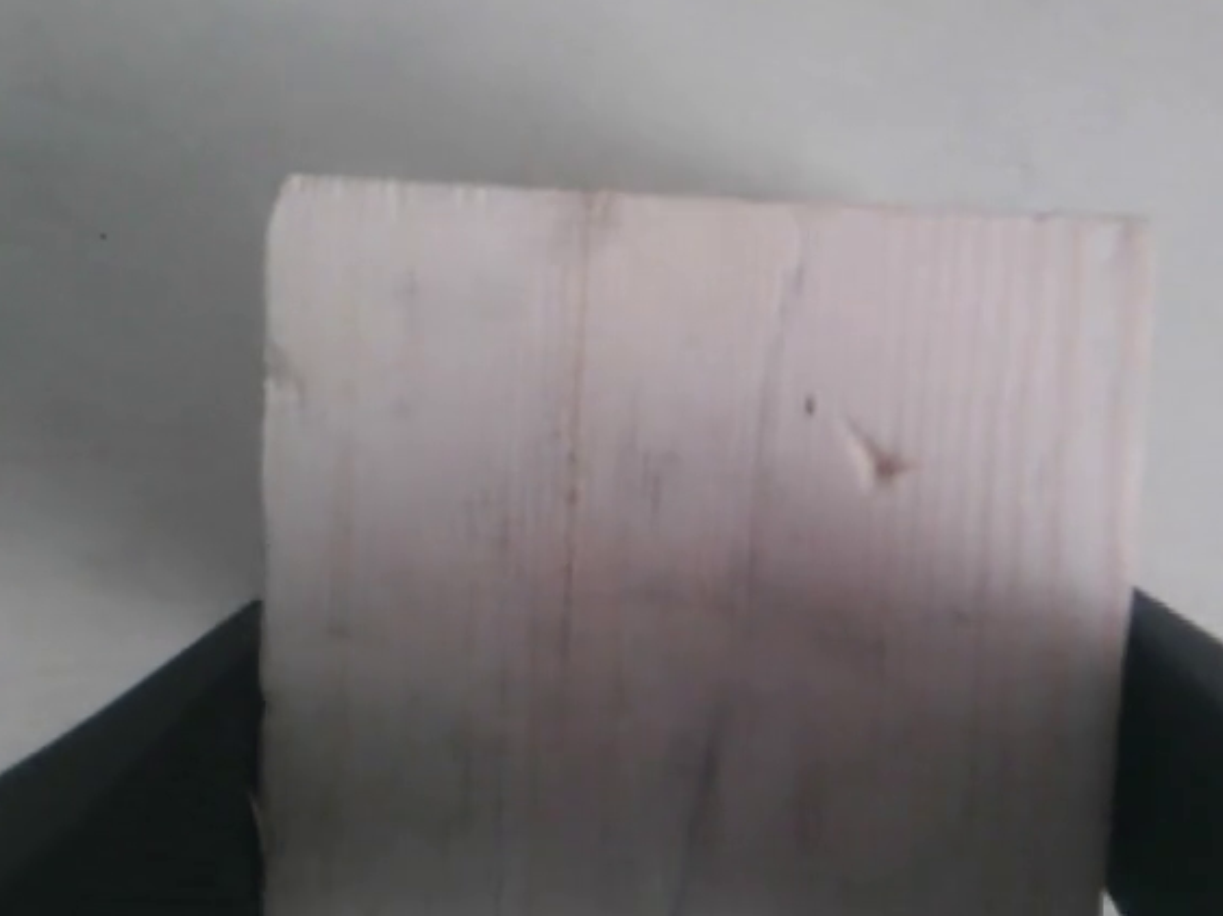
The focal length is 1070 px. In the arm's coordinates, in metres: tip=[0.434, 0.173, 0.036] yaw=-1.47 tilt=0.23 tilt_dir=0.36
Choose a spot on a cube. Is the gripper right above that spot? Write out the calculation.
Cube: pixel (701, 560)
Spot straight below the gripper: (679, 665)
Offset right in the image ≈ 0.002 m
Offset up in the image ≈ 0.019 m
Image right, in the arm's axes = (cos(yaw), sin(yaw)) = (cos(-1.47), sin(-1.47)) = (0.101, -0.995)
Image up, in the arm's axes = (-sin(yaw), cos(yaw)) = (0.995, 0.101)
Move = offset right × image right + offset up × image up = 0.002 × (0.101, -0.995) + 0.019 × (0.995, 0.101) = (0.019, 0.000) m
New position = tip + move = (0.434, 0.173) + (0.019, 0.000) = (0.453, 0.173) m
Length of the move = √(0.019² + 0.000²) = 0.019 m
Lined up (within 0.02 m)? 0.019 < 0.02, so yes
